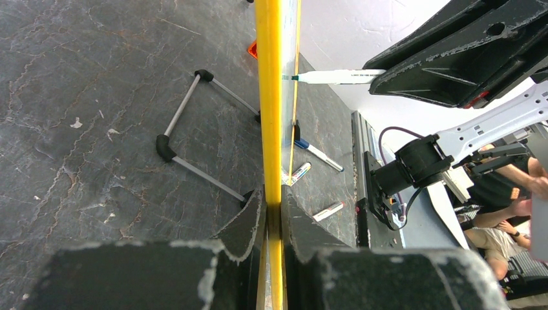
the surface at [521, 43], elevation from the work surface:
0.252 m
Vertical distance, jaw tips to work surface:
0.112 m
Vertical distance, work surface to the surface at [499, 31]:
0.246 m
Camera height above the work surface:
0.200 m
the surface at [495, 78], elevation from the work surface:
0.233 m
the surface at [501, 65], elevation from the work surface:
0.239 m
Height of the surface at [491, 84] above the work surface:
0.229 m
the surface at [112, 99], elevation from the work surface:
0.000 m
